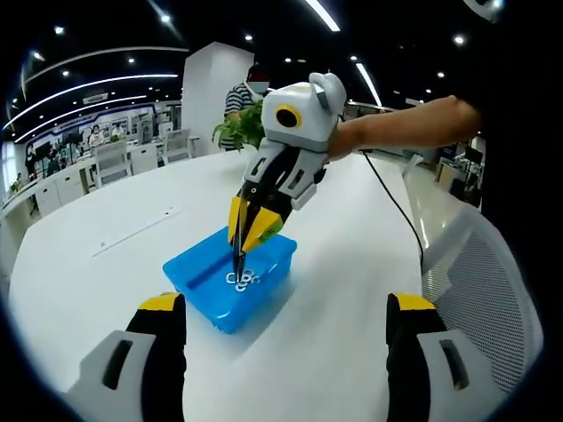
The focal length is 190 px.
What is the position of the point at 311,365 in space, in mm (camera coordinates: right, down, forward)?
(33, 173, 155)

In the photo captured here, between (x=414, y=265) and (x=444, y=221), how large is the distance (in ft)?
10.019

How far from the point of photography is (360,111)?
4.905m

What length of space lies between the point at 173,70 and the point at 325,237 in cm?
550.7

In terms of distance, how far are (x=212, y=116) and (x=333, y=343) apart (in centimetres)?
330.9

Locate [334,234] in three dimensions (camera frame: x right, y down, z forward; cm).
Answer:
(11.8, 5.3, 40.3)

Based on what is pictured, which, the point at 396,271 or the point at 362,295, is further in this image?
the point at 396,271

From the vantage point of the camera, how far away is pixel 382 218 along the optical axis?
0.484 m

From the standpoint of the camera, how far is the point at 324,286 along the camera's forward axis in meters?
0.269

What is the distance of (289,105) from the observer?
0.507ft

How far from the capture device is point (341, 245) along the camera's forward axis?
1.201ft

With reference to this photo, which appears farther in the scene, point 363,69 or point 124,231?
point 363,69

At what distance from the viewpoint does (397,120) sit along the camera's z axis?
0.211 m

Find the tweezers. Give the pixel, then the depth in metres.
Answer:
(237,259), 0.184 metres

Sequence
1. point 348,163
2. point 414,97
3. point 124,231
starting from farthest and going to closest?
point 414,97
point 348,163
point 124,231

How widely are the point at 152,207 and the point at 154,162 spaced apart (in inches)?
84.61

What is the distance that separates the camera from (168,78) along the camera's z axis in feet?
11.345

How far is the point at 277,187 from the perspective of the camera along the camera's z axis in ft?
0.627
